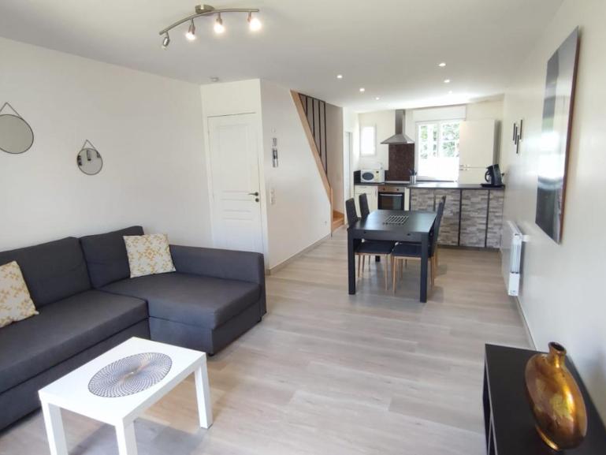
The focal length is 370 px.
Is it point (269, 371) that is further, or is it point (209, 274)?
point (209, 274)

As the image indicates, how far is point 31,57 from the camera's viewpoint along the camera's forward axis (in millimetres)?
2972

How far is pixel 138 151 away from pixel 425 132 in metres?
6.08

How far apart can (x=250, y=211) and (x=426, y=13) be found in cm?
303

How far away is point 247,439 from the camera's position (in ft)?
6.65

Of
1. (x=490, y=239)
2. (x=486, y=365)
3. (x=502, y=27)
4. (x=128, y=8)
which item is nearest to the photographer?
(x=486, y=365)

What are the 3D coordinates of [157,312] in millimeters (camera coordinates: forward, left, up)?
(2961, 1163, -681)

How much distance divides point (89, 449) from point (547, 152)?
320 centimetres

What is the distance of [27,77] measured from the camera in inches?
117

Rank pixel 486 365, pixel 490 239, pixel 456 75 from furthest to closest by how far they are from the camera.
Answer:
1. pixel 490 239
2. pixel 456 75
3. pixel 486 365

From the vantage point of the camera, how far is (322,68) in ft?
12.6

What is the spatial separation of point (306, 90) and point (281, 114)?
2.15 ft

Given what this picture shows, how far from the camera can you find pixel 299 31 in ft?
8.91

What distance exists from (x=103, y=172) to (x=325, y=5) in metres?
2.58

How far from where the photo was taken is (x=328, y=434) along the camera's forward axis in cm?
203

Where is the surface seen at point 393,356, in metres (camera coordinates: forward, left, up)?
(2.77, -0.69, -0.99)

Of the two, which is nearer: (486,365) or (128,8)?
(486,365)

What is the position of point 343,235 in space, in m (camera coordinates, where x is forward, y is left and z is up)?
(6.92, -0.77, -0.15)

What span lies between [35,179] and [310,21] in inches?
98.8

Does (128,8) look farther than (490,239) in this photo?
No

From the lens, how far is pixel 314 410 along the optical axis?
222 cm

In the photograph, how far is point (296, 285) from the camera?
438 cm

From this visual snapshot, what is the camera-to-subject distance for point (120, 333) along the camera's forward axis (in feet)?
9.03
